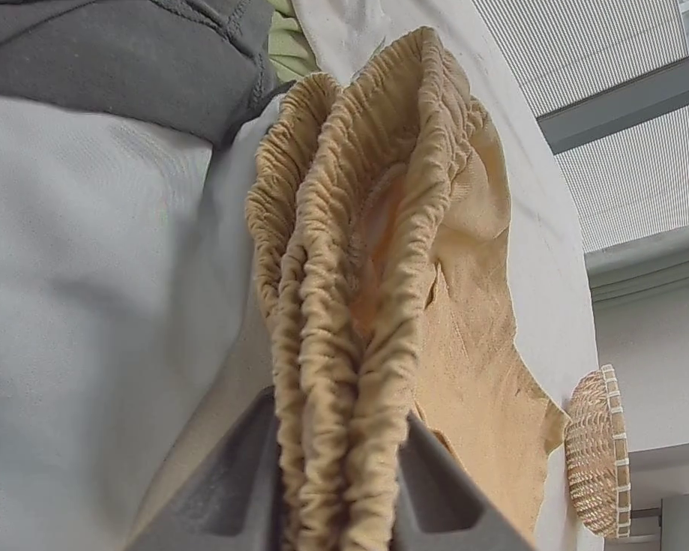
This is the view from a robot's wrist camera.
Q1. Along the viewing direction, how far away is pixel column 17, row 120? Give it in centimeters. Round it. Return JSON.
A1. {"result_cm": 7}

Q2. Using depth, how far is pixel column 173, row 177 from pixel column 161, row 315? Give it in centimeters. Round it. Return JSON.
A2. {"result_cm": 4}

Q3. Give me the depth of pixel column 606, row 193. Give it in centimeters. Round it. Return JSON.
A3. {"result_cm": 142}

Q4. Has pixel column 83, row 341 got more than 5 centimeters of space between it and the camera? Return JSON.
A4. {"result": true}

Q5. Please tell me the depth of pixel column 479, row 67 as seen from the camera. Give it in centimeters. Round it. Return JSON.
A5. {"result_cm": 57}

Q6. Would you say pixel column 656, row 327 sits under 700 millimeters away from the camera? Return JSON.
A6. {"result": false}

